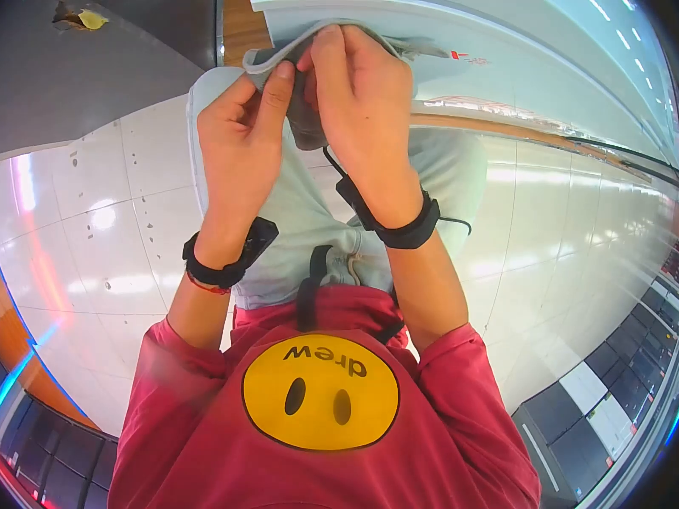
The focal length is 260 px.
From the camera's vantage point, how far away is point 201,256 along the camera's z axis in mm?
215

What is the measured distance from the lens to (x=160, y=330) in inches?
10.38

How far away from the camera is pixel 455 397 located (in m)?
0.225

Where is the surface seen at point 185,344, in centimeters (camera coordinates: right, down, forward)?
(-18.3, 11.2, 26.2)

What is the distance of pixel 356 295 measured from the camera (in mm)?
466

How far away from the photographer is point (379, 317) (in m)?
0.467

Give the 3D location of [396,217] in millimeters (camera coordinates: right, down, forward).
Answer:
(48, -30, 214)

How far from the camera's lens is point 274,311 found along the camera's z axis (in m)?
0.442

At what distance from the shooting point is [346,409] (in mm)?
228

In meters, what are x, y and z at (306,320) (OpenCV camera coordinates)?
(-0.051, 0.106, 0.406)

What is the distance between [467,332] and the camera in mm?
286

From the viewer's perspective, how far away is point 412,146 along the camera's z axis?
22.05 inches
